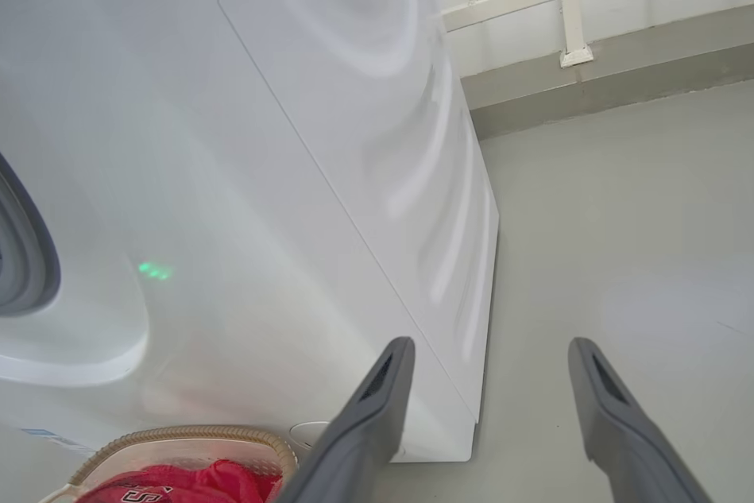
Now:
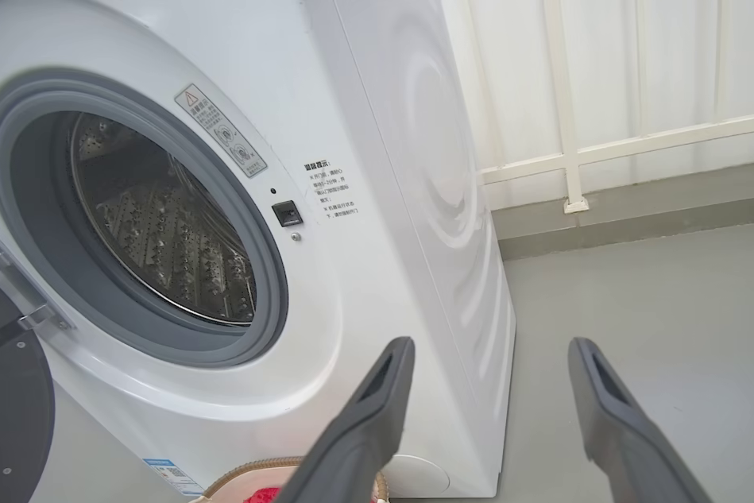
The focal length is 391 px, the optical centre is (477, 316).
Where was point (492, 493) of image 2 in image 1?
[465, 455]
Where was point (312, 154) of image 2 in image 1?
out of view
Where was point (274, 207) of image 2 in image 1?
out of view
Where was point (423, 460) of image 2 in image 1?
hidden
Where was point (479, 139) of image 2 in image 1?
out of view
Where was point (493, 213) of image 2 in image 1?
[465, 79]
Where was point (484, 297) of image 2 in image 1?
[438, 176]
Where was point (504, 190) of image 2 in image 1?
[479, 39]
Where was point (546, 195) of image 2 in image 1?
[537, 48]
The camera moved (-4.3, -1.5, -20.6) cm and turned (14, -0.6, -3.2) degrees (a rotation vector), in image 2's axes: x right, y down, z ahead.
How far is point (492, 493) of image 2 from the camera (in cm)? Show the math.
Same point in image 1: (465, 455)
Lens distortion: small
With the camera's turn undone = (465, 455) rotated by (-14, 0.6, 3.2) degrees = (456, 574)
Disparity in y = 574 - 493 = 81 px
Pixels from centre = 574 - 316 = 258 px
Depth = (focal length * move down - pixels from centre * move ahead) / disparity = (391 * (-1.5) - 258 * (-20.6)) / 81 = (-586.5 - (-5314.8)) / 81 = 4728.3 / 81 = 58.4 cm
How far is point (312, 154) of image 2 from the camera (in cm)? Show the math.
Same point in image 1: out of view, so can't triangulate
Depth by eye: about 31.3 cm
